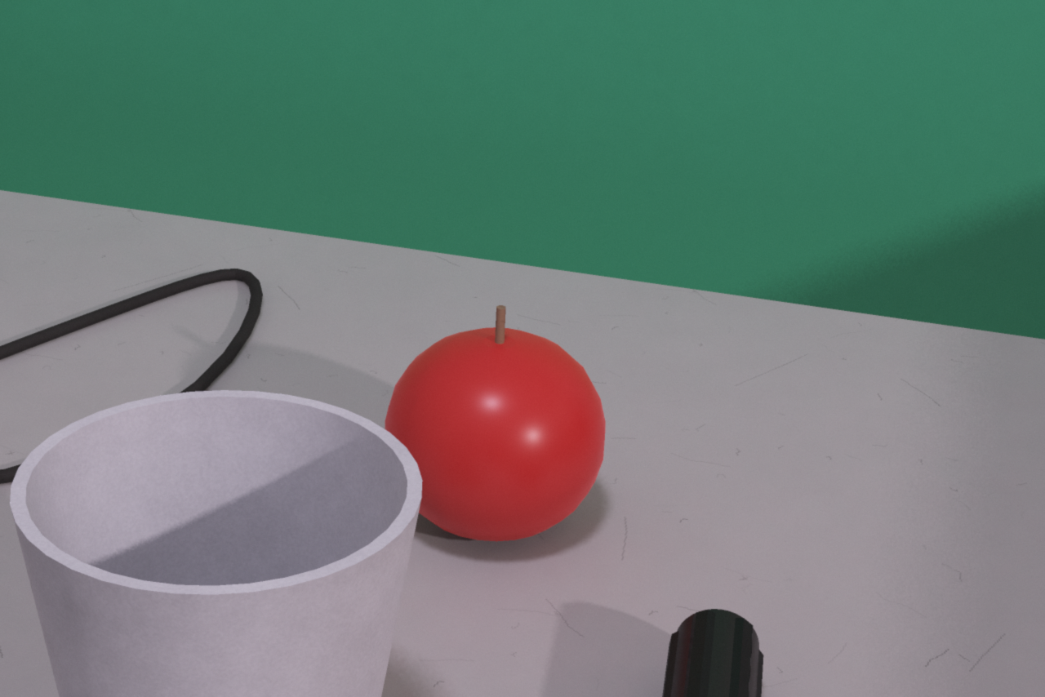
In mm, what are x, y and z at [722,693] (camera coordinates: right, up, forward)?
(45, -78, 451)

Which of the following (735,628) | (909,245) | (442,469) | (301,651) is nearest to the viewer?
(301,651)

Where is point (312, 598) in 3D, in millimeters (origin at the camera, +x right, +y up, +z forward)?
(-39, -47, 375)

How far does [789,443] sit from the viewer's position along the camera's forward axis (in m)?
0.604

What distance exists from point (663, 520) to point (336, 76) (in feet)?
1.057

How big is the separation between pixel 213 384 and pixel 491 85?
0.230 meters

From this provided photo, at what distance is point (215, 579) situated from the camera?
1.471 ft

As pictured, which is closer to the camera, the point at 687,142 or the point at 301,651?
the point at 301,651

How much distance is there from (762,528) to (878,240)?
259 millimetres

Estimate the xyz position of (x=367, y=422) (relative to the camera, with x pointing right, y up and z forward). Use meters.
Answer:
(-0.033, -0.016, 0.428)

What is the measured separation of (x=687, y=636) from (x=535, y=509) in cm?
6.5

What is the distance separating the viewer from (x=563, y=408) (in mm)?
520

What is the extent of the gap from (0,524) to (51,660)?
0.484 feet

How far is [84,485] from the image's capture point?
1.388ft

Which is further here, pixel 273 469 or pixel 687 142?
pixel 687 142

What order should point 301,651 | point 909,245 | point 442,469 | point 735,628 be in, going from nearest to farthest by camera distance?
point 301,651, point 735,628, point 442,469, point 909,245

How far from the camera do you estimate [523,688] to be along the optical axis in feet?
1.590

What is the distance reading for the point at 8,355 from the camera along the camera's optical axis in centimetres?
62.9

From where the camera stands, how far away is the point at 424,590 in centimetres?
52.1

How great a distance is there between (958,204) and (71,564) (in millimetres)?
484

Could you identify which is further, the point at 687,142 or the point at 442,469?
the point at 687,142

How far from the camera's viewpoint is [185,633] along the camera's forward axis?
1.218ft

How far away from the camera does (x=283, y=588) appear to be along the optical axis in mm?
370
